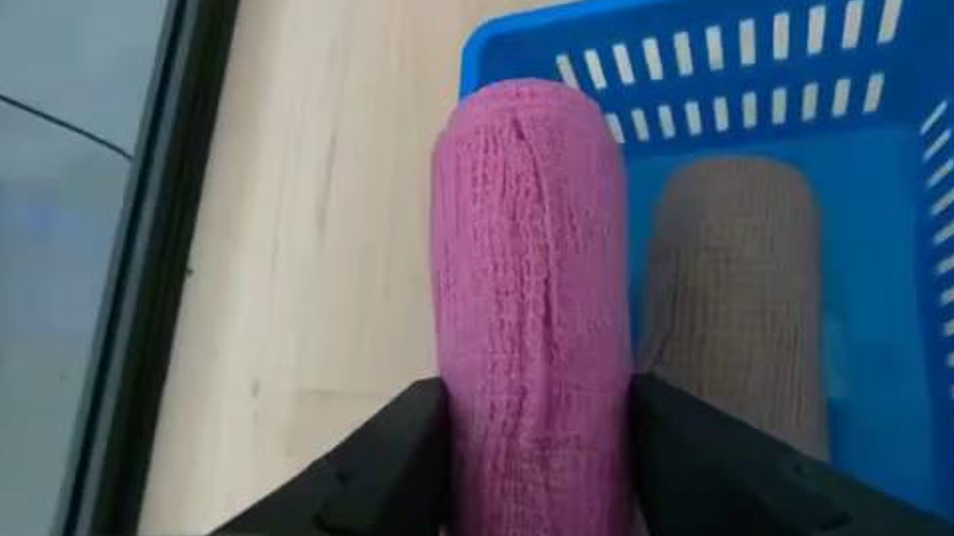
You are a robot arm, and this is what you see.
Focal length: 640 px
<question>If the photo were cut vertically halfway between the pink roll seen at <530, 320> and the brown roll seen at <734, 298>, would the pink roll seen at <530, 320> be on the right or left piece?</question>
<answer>left</answer>
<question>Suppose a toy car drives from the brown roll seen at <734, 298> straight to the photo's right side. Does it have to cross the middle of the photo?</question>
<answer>no</answer>
